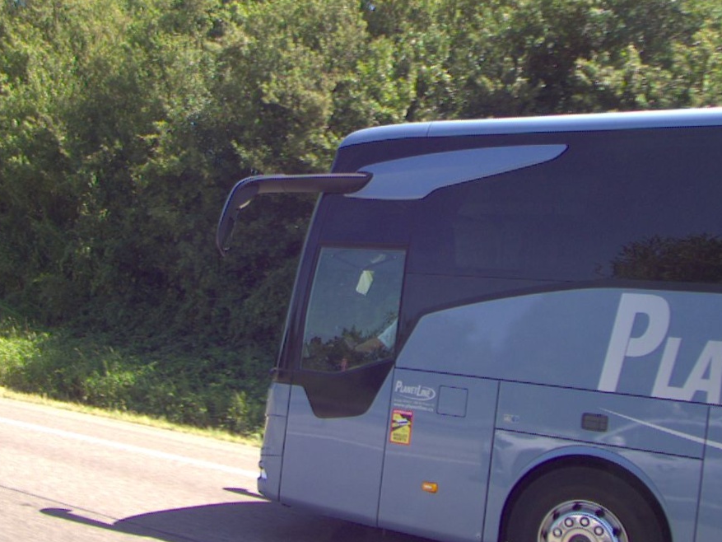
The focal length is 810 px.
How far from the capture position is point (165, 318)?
73.8 ft

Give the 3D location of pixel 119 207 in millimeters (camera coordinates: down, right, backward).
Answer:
(-1758, -7001, -23351)

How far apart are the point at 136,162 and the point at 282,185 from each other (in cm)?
550

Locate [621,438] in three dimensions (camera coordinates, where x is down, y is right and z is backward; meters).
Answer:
(1.07, 1.71, -5.44)

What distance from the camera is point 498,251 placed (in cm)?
599

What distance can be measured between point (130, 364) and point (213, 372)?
86.2 inches

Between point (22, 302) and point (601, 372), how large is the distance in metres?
23.2

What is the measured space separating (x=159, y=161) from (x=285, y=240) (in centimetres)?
395

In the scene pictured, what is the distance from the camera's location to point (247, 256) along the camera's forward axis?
20956mm

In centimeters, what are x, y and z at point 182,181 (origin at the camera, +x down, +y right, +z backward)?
(-234, -494, -2242)

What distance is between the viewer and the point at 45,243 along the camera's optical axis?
85.8 ft

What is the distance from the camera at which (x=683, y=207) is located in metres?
5.63

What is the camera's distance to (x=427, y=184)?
6.24 metres

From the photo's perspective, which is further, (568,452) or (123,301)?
(123,301)

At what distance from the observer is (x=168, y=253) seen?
2194 centimetres

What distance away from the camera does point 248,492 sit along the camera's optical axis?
8.87 meters

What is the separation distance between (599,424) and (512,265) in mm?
1243

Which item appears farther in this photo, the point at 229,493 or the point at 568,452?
the point at 229,493

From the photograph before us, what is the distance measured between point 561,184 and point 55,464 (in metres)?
6.36

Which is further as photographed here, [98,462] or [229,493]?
[98,462]

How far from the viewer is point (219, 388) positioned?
18.0m

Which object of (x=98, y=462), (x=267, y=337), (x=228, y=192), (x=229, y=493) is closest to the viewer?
(x=229, y=493)

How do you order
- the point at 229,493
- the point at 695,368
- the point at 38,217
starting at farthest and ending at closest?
the point at 38,217, the point at 229,493, the point at 695,368
